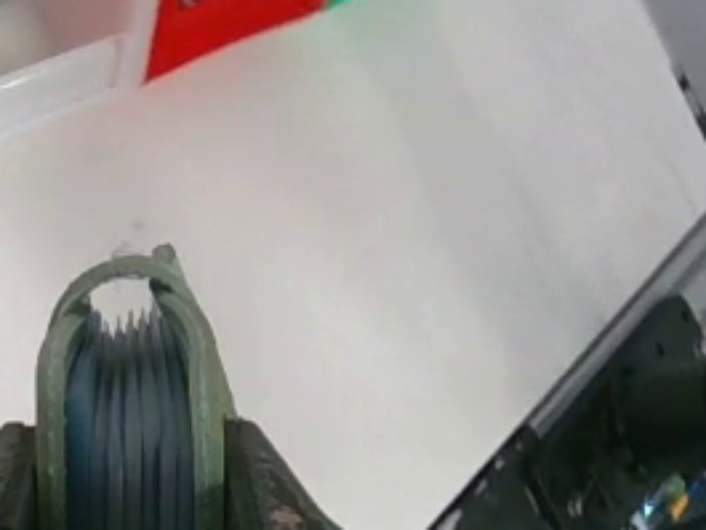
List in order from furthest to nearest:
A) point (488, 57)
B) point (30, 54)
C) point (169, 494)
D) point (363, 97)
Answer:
point (488, 57)
point (363, 97)
point (30, 54)
point (169, 494)

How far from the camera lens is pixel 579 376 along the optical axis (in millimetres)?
681

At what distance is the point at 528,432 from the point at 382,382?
11.0 cm

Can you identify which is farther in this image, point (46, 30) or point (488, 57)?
point (488, 57)

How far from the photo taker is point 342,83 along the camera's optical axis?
23.64 inches

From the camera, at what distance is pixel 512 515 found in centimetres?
61.5

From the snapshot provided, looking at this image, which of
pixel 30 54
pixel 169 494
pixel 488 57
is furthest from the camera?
pixel 488 57

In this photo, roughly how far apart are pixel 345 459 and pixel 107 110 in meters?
0.195

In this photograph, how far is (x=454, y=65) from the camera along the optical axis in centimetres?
67.0

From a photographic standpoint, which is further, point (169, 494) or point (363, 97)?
point (363, 97)

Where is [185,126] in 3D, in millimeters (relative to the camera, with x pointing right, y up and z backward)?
(-77, 63, -519)

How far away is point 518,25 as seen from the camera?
724mm

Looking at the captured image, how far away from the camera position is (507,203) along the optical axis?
67.6cm

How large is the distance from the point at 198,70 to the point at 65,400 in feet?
1.399

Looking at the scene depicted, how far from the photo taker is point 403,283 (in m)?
0.601

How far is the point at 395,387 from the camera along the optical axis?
0.580 m

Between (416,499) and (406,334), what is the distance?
0.082 meters

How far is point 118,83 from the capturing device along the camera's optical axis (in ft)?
1.501

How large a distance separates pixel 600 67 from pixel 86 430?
697 millimetres

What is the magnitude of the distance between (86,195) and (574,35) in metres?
0.398

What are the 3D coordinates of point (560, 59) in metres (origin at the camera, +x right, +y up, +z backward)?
(0.124, 0.126, -0.747)

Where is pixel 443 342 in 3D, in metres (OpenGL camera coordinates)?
(0.044, -0.040, -0.611)
